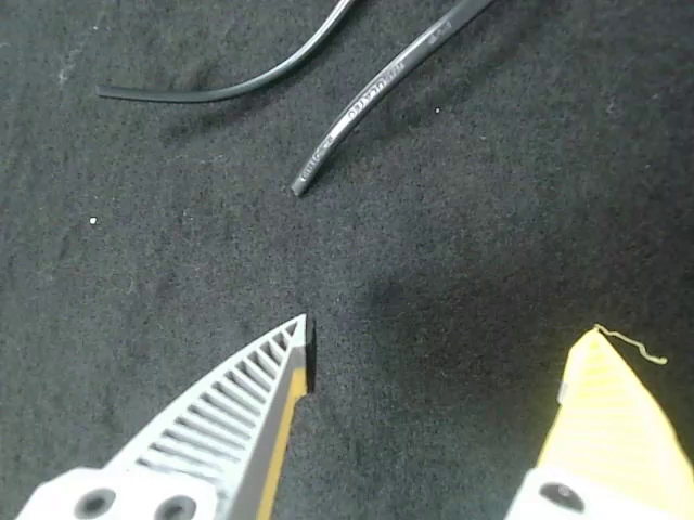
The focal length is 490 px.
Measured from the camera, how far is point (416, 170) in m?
0.157

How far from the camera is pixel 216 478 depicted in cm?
7.8

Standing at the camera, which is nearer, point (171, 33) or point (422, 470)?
point (422, 470)

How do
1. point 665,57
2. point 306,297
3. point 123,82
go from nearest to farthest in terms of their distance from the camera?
point 665,57
point 306,297
point 123,82

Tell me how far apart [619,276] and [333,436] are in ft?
0.323

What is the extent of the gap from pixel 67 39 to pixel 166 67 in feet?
0.204

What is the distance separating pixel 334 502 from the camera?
0.159m

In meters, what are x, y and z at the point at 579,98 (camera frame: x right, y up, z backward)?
(0.066, 0.047, -0.140)

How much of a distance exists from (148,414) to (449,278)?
0.414 feet

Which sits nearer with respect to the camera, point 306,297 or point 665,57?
point 665,57

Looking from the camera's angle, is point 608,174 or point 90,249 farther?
point 90,249

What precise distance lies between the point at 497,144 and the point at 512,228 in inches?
1.02

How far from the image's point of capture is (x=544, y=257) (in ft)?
0.461

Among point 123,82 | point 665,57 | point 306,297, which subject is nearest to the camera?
point 665,57

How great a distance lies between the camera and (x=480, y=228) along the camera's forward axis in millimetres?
148

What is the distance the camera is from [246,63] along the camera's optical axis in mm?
183

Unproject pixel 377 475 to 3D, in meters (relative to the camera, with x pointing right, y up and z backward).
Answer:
(0.010, -0.067, -0.155)

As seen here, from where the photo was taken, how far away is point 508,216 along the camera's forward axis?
145mm

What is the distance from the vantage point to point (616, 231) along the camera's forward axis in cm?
13.4

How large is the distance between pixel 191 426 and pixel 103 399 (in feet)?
0.429

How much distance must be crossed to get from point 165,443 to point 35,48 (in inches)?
8.91

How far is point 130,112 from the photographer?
20.4 centimetres

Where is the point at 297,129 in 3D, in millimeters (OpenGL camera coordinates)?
(-17, 47, -174)
